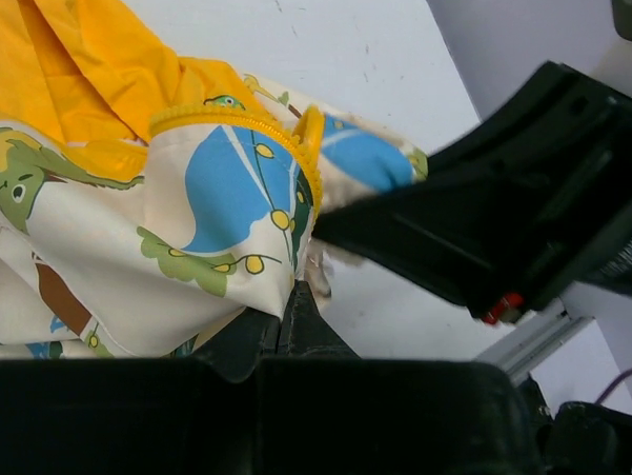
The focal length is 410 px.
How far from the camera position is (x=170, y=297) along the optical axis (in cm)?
11.6

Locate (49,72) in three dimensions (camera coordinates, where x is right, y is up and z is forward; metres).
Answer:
(-0.212, 0.131, 0.320)

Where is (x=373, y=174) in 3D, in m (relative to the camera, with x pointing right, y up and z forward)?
(0.025, 0.027, 0.180)

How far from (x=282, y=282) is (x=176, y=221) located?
1.56 inches

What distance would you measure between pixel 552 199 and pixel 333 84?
0.38 meters

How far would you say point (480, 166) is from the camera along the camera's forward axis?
16.8cm

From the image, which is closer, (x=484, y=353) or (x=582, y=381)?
(x=484, y=353)

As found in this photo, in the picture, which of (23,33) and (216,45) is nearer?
(23,33)

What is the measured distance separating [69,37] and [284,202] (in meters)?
0.31

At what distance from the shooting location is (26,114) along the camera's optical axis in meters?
0.29

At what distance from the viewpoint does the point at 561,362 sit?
564 millimetres

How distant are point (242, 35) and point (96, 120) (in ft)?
0.64

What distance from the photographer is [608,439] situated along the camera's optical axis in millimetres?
351

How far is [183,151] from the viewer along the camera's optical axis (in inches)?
5.04

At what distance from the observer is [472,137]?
0.605 ft

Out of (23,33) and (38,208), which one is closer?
(38,208)

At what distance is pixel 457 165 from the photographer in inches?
7.15

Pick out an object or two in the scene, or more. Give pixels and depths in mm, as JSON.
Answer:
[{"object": "cream fabric", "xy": [133, 250], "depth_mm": 117}, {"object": "yellow zipper teeth", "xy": [243, 118], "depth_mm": 129}]
